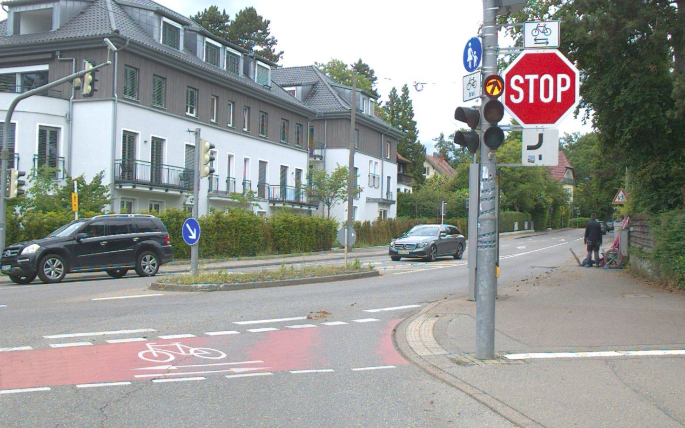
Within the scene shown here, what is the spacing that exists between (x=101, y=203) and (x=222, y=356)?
2524 cm

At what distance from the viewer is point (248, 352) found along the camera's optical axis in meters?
9.09

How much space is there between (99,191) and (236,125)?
44.3 ft

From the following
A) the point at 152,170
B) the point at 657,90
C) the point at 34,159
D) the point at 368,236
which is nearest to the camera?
the point at 657,90

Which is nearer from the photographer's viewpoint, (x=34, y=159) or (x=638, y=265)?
(x=638, y=265)

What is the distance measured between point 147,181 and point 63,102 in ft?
17.1

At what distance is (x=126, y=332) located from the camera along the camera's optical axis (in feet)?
34.6

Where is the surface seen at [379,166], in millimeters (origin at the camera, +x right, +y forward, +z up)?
(3295, 65739, 3960)

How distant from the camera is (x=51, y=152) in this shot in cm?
3594

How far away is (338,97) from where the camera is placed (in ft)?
203

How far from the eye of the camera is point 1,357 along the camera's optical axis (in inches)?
337

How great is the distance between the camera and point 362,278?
20901 mm

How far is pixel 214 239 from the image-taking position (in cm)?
3241

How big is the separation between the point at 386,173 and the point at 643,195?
47539 mm

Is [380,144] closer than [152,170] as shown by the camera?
No

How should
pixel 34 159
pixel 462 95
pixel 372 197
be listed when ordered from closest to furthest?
pixel 462 95
pixel 34 159
pixel 372 197

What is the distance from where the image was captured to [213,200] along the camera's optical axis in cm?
4302

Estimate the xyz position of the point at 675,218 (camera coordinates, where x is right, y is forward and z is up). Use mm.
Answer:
(7739, 17248, -102)

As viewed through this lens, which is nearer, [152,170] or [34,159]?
[34,159]

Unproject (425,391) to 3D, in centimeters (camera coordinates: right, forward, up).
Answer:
(79, 714, -161)

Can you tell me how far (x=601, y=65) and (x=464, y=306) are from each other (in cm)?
921

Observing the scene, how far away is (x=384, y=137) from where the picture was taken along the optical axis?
6669 centimetres

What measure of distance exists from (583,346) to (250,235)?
84.3ft
